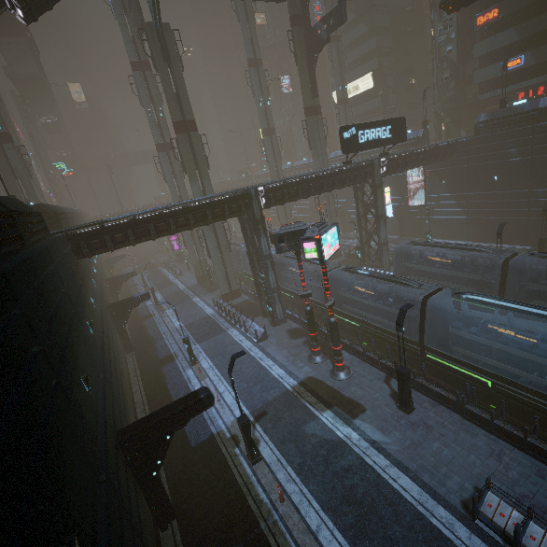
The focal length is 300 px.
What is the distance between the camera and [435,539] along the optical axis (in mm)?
10153

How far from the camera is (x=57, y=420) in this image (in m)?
6.20

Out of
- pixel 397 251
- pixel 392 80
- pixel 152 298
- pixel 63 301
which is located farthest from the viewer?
pixel 392 80

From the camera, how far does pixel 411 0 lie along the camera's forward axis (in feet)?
172

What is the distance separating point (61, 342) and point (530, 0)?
170 feet

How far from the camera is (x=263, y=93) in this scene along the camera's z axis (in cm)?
4296

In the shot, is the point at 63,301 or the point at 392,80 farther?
the point at 392,80

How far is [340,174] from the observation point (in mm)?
26308

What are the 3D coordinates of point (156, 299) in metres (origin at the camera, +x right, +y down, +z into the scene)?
(-14.89, 3.23, 37.99)

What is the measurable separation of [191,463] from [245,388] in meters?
5.43

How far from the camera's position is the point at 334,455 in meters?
13.8

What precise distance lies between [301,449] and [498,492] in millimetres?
7798

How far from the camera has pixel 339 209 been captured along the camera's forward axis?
173 ft

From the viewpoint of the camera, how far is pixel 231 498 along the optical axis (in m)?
12.9

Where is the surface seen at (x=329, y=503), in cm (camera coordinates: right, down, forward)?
(224, 913, 1190)

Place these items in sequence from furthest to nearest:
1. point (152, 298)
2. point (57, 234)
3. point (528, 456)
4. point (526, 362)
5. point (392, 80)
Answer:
point (392, 80), point (152, 298), point (57, 234), point (526, 362), point (528, 456)

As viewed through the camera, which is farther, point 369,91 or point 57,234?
point 369,91

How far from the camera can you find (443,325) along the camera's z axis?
16.0 m

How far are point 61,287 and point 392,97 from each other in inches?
2416

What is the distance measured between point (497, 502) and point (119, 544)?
1175 centimetres

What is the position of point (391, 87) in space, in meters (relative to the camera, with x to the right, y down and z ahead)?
(21.48, -33.94, 54.18)

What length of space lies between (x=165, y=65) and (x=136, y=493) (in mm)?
31829

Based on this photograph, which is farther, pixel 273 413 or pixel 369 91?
pixel 369 91
